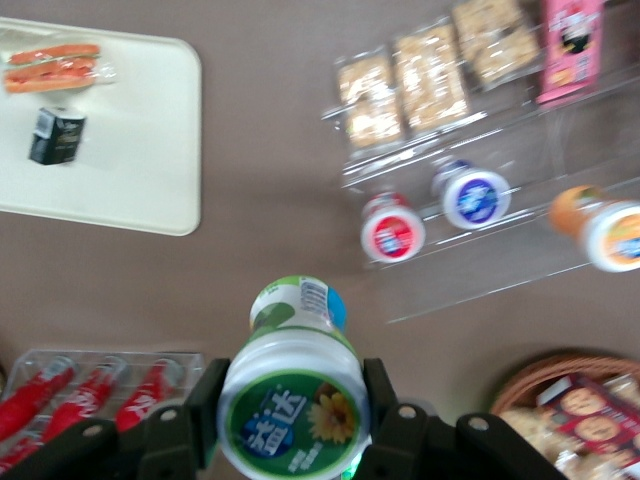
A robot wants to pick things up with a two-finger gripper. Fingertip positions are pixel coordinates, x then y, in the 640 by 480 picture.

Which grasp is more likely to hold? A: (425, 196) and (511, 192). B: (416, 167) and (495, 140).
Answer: A

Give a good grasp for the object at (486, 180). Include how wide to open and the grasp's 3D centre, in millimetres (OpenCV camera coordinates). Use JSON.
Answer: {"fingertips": [[439, 223], [496, 163]], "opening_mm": 79, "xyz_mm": [145, -47, 389]}

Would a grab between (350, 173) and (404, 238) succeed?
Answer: No

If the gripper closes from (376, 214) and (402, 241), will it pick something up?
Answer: No

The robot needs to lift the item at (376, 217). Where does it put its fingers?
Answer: [[352, 236], [429, 217]]

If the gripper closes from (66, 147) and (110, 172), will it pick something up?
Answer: No

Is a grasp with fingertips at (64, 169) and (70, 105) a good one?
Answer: No

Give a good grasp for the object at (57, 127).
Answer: [[33, 124], [84, 150]]

